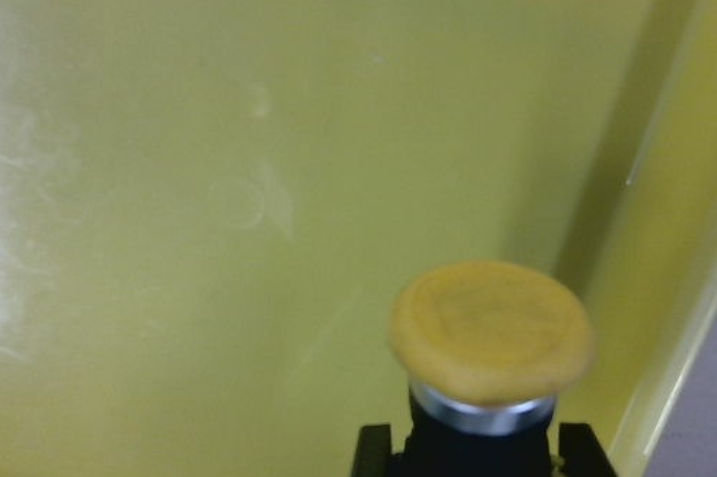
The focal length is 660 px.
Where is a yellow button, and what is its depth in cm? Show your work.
Pixel: (490, 332)
Edges: (391, 334), (592, 334)
Apparent size = 592 - 391 = 201 px
Physical size ≈ 3.9 cm
Distance from the camera = focal length × physical size / apparent size = 660 × 3.9 / 201 = 12.8 cm
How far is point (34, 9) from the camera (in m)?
0.162
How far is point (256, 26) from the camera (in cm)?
16.8
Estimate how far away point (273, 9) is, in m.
0.166
